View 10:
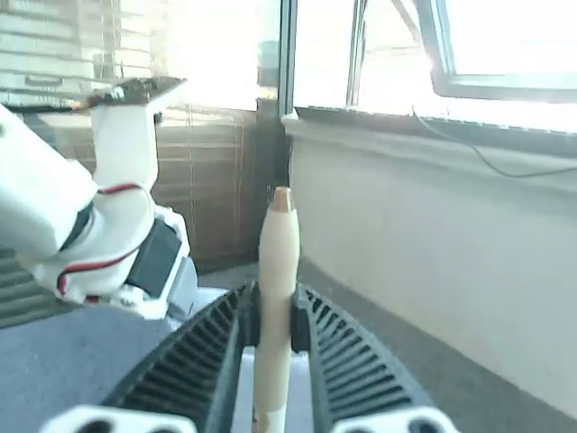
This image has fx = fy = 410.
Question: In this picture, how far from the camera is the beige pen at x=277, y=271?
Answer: 0.116 m.

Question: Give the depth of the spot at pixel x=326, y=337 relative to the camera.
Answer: 0.101 m.

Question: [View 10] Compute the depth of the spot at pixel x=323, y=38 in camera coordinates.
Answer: 0.762 m.

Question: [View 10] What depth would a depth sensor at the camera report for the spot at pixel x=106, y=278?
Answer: 0.171 m.

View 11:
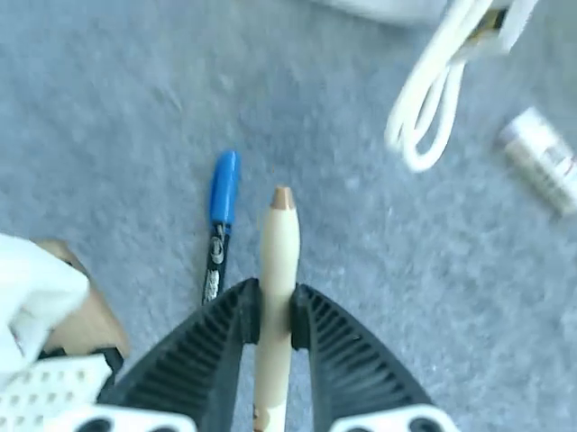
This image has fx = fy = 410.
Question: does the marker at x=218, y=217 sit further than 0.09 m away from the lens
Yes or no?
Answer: Yes.

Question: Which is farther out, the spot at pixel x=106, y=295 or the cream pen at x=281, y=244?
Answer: The spot at pixel x=106, y=295.

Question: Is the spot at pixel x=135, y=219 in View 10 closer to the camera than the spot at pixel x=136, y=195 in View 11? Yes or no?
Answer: Yes.

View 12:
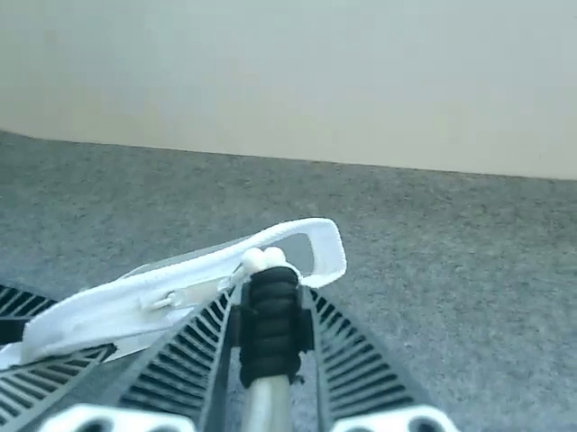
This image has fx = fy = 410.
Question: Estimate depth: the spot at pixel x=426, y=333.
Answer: 0.281 m.

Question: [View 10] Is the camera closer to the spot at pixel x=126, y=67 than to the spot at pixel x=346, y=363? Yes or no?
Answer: No.

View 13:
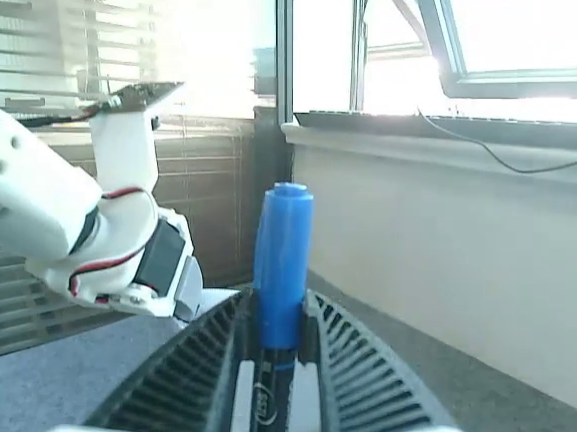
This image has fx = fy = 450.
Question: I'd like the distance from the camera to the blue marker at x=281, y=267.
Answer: 0.120 m.

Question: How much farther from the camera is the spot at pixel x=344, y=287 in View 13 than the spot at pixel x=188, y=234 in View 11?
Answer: 0.526 m.

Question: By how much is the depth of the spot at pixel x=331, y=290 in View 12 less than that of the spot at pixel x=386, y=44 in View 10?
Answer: 0.845 m.

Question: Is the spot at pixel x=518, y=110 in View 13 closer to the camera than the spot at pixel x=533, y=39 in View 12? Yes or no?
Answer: No.

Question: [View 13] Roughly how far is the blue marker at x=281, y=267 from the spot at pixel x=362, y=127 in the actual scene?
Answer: 0.504 m.

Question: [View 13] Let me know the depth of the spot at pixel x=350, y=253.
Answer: 0.723 m.

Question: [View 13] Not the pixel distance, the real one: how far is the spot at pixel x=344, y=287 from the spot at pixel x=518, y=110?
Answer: 0.494 m.

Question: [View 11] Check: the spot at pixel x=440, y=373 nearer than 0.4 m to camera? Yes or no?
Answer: Yes.

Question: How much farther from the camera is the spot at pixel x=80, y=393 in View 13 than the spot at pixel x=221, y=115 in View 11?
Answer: 0.264 m.

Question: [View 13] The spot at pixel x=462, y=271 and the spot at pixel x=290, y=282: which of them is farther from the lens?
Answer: The spot at pixel x=462, y=271.

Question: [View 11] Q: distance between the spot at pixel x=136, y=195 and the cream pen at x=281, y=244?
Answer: 0.147 m.

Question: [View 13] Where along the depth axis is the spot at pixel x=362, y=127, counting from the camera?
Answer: 0.596 m.

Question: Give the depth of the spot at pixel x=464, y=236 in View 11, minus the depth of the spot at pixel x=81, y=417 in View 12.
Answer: 0.157 m.

